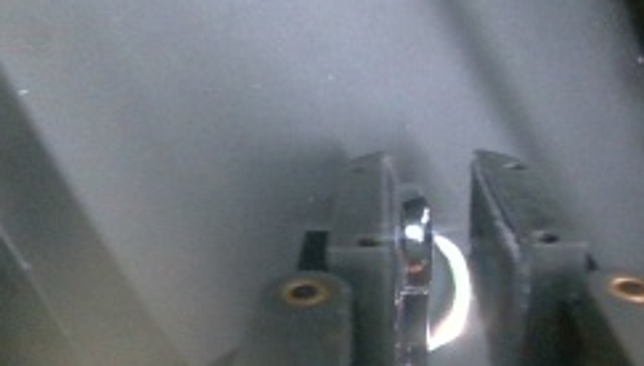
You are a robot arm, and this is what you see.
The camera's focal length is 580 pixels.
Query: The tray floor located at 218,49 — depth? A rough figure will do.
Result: 12 centimetres
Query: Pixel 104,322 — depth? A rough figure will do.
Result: 13 centimetres
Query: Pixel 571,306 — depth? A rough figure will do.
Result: 7 centimetres
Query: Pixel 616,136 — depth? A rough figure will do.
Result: 13 centimetres
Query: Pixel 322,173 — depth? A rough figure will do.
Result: 13 centimetres
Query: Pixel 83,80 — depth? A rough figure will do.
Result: 12 centimetres
